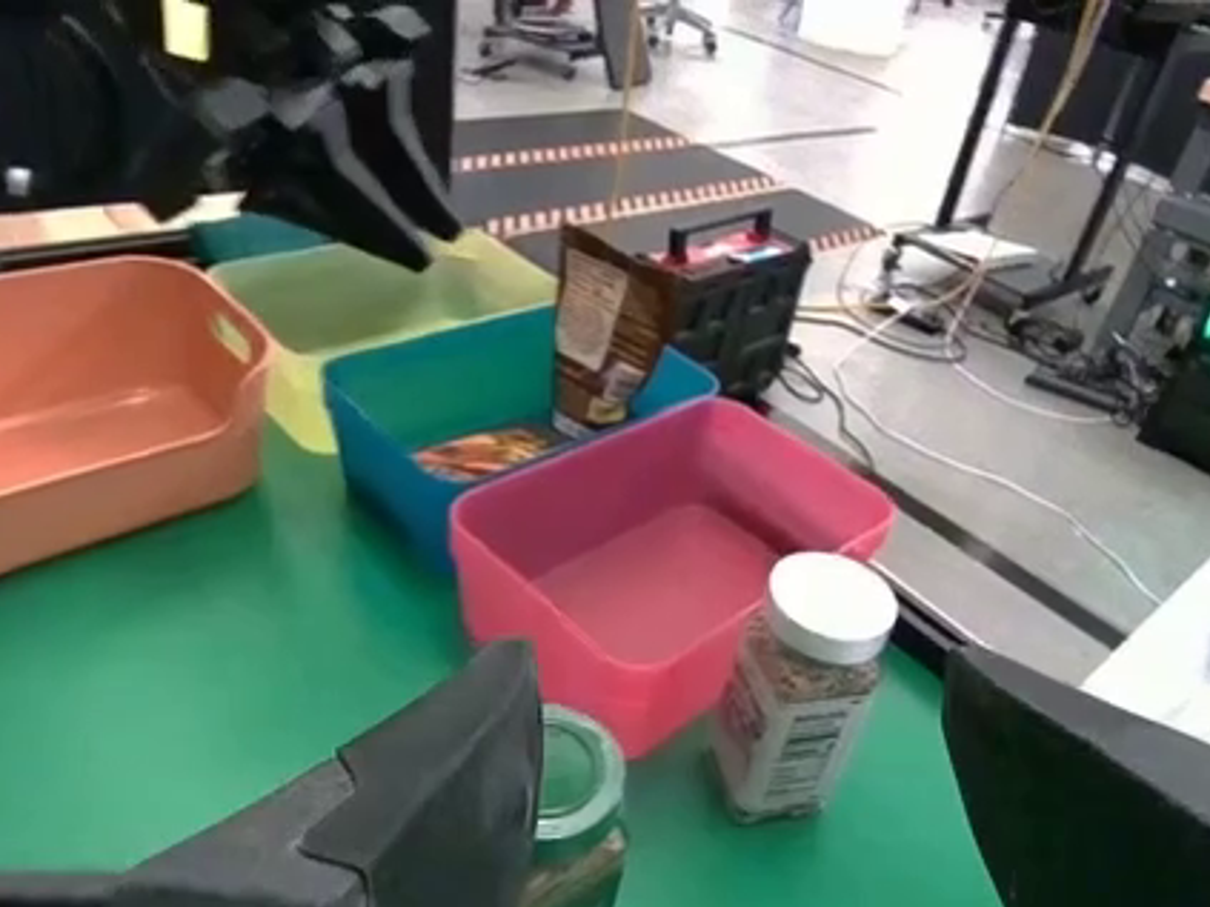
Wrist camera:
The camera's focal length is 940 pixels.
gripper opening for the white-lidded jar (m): 0.050
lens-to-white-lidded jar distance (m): 0.333
